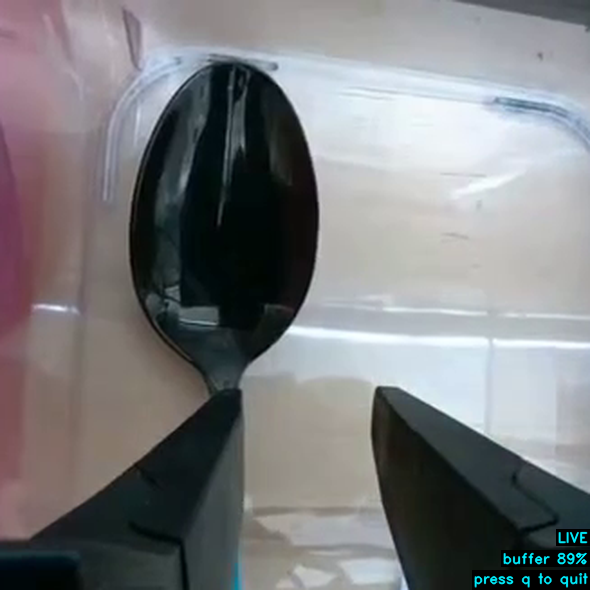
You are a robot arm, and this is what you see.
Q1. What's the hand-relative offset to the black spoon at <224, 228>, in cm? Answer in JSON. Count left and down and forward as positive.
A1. {"left_cm": 1.9, "down_cm": -2.9, "forward_cm": 3.8}

